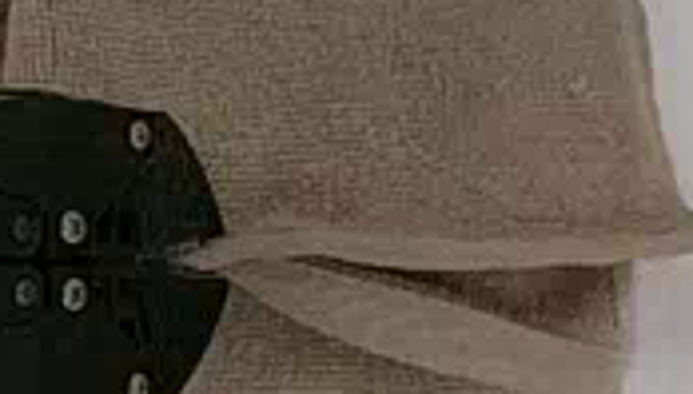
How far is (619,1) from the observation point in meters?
0.25

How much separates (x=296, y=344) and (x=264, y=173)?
0.142 feet

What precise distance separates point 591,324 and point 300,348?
0.08 m

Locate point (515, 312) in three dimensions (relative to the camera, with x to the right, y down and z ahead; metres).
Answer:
(0.045, 0.031, 0.227)

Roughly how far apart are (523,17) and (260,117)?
0.08 m

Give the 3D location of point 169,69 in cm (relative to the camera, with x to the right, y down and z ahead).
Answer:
(-4.2, -3.1, 22.6)

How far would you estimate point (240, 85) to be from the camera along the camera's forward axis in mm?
228

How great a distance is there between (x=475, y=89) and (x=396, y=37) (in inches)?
1.00

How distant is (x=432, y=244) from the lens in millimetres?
220

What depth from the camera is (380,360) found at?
222 mm

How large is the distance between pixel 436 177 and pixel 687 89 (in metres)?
0.09

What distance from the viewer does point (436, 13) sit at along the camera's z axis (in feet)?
0.79

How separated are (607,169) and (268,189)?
0.09m

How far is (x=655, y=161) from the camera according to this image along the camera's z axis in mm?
239

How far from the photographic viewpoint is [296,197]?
0.22m

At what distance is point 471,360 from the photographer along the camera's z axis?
0.22 m

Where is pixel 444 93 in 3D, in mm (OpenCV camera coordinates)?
(27, -28, 236)

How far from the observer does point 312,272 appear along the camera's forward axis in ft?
0.69
